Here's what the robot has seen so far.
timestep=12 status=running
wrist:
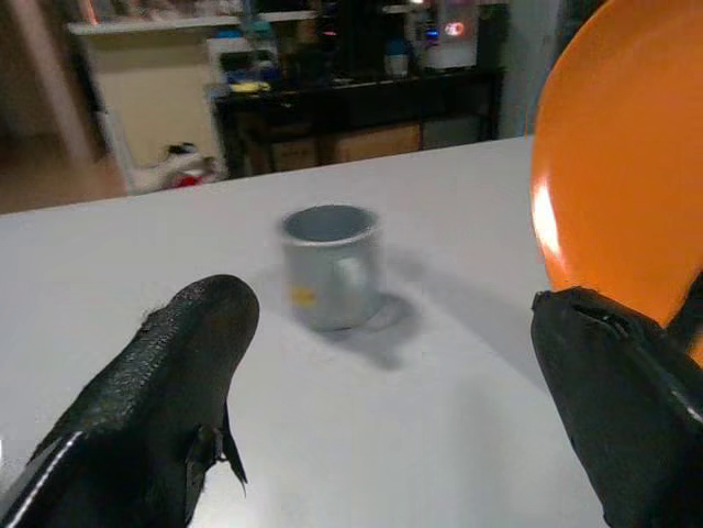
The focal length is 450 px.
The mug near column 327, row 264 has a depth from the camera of 12.6 inches.
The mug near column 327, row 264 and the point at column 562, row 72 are 7.4 inches apart.
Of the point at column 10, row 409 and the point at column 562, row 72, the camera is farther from the point at column 10, row 409.
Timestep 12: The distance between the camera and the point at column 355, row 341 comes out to 13.5 inches.
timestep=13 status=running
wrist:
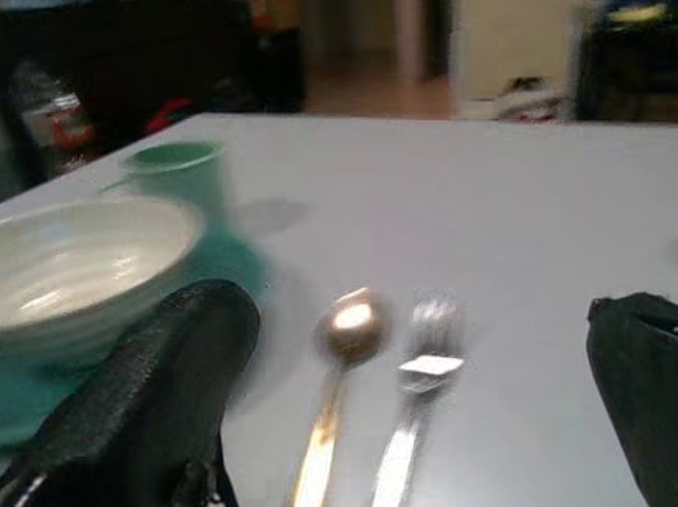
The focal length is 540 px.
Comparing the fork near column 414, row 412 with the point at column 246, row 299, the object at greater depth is the fork near column 414, row 412.
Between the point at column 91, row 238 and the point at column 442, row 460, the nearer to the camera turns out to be the point at column 442, row 460.
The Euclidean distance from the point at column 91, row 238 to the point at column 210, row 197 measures 4.0 inches.
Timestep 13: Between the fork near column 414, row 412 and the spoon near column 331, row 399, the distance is 1.8 inches.
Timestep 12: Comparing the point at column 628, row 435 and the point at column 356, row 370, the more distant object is the point at column 356, row 370.
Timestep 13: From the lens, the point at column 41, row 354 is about 11.1 inches away.
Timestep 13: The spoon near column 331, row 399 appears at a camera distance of 11.7 inches.
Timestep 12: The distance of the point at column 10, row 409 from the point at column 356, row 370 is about 9.1 inches.
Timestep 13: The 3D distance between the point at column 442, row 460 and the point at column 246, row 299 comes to 7.7 inches.
